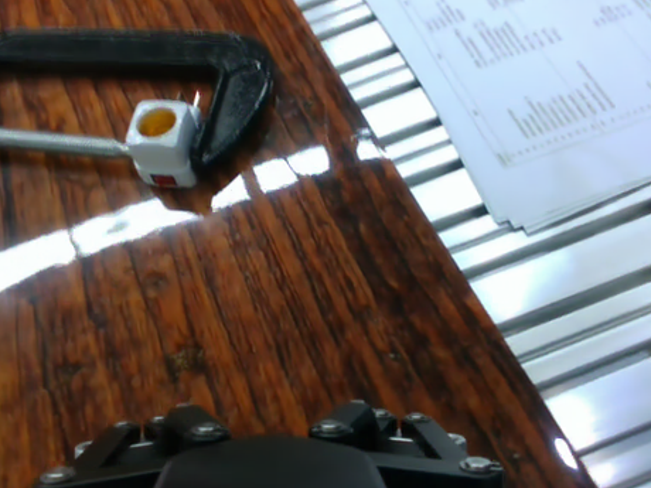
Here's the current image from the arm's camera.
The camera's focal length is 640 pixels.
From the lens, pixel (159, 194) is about 18.3 inches away.
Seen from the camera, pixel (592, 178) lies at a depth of 17.1 inches.
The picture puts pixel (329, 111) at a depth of 19.1 inches.
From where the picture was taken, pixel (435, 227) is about 17.0 inches away.
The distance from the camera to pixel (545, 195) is 17.0 inches.
